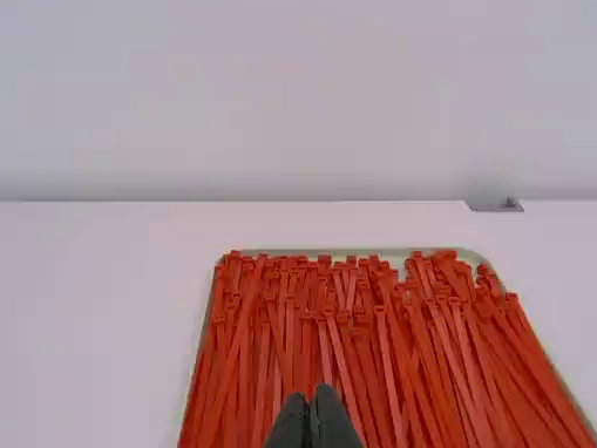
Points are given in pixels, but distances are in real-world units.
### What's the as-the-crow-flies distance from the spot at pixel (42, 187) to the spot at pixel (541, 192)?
639 mm

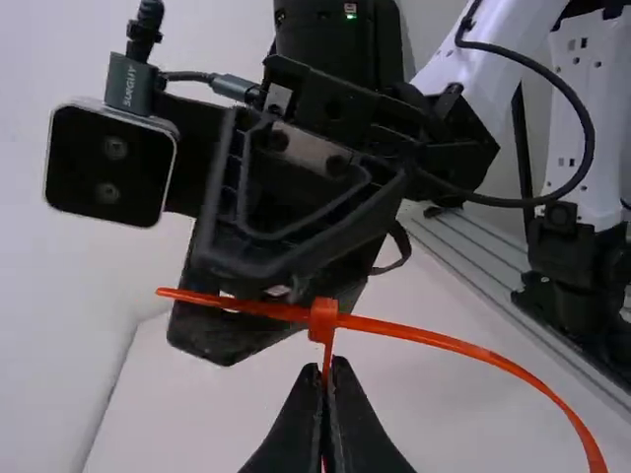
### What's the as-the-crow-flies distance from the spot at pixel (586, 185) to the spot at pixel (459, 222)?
432 mm

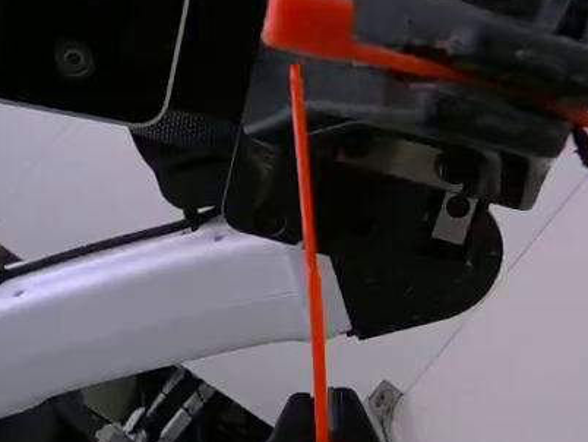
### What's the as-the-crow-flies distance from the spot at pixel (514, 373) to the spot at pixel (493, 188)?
600 mm

